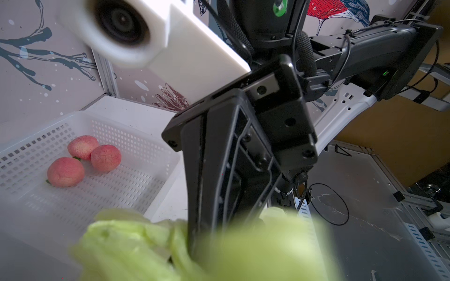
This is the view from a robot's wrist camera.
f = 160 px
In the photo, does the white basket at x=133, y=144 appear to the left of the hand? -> yes
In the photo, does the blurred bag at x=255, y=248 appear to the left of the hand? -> no
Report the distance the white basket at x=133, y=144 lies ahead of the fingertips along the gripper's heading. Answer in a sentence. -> The forward distance from the fingertips along the gripper's axis to the white basket at x=133, y=144 is 0.327 metres.
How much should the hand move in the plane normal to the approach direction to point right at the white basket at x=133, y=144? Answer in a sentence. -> To center the white basket at x=133, y=144 on the tool axis, the gripper moves 0.254 metres left and 0.130 metres down.
